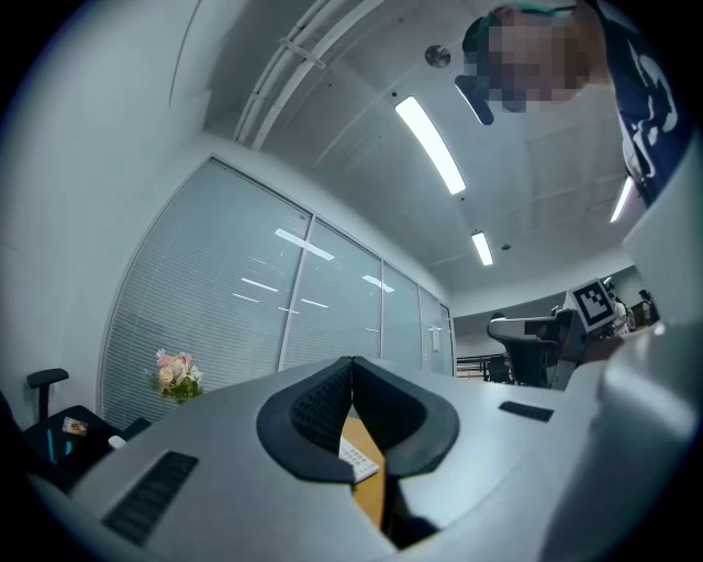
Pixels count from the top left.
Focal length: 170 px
| depth reading for the surface at x=398, y=265 | 2489 mm |
| depth offset the surface at x=339, y=333 relative to the surface at x=235, y=379 | 636 mm |
| measured depth of the surface at x=230, y=198 | 992 mm |
| camera-to-surface at x=320, y=202 distance | 1633 mm |
| the surface at x=252, y=247 camera distance | 1060 mm |
| the surface at x=283, y=284 z distance from camera | 1177 mm |
